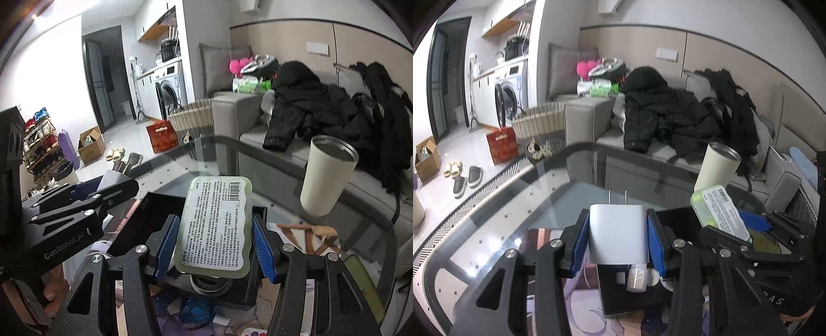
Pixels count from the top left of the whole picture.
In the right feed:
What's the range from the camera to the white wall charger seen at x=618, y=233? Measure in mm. 102 millimeters
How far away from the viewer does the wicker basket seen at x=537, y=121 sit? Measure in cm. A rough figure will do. 88 centimeters
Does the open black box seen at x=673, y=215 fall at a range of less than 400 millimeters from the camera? yes
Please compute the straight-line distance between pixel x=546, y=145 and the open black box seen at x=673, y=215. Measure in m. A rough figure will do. 1.00 meters
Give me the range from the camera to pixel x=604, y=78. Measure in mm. 1024 millimeters
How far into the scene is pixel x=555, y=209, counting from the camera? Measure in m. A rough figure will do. 0.29 meters
